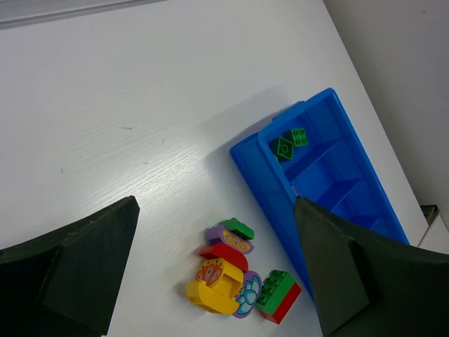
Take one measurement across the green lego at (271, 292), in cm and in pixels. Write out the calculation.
True size ~ 6.8 cm
Edge pixels: (259, 310), (286, 271)
Size in pixels = sqrt((286 - 259)**2 + (310 - 271)**2) = 47 px
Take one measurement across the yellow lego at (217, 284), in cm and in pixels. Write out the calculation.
True size ~ 6.1 cm
Edge pixels: (205, 309), (229, 263)
Size in pixels = sqrt((229 - 205)**2 + (309 - 263)**2) = 52 px
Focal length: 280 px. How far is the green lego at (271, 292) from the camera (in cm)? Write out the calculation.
Distance from the camera = focal length * true size / size in pixels = 280 * 6.8 / 47 = 40.5 cm
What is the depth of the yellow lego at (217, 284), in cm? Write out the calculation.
Distance from the camera = focal length * true size / size in pixels = 280 * 6.1 / 52 = 32.8 cm
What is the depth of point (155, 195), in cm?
36.1
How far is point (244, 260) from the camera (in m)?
0.37
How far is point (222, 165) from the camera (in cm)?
42.1
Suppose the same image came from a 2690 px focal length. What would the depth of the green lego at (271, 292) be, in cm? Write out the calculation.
Distance from the camera = focal length * true size / size in pixels = 2690 * 6.8 / 47 = 389.2 cm
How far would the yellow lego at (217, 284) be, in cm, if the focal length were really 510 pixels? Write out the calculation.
Distance from the camera = focal length * true size / size in pixels = 510 * 6.1 / 52 = 59.8 cm
